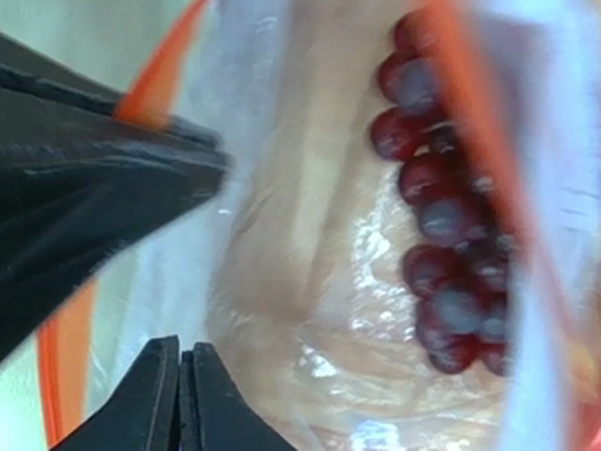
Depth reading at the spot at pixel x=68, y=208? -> 12.7 centimeters
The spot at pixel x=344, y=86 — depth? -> 34.4 centimeters
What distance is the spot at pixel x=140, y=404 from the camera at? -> 10.4 centimeters
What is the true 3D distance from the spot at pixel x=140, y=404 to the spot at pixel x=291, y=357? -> 27.1 centimeters
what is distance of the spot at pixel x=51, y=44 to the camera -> 24.0 centimeters
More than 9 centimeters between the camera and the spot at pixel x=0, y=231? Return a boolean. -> True
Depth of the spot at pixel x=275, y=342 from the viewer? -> 37.2 centimeters
